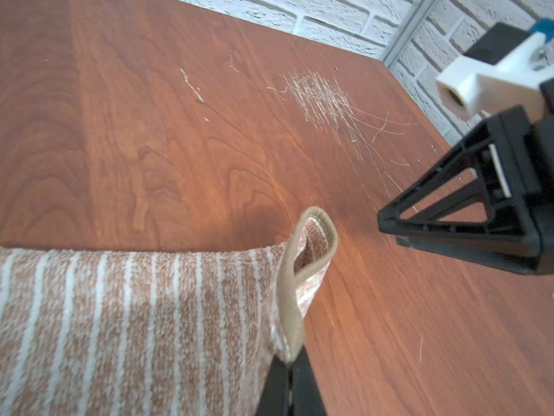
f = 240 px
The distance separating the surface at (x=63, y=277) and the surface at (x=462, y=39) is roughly 70 cm.
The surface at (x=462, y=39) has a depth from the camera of 47 cm.
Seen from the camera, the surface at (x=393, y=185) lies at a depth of 31 cm.
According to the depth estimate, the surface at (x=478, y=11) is 44 cm from the camera.
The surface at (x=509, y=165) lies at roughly 11 cm from the camera.
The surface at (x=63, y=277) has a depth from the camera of 14 cm.
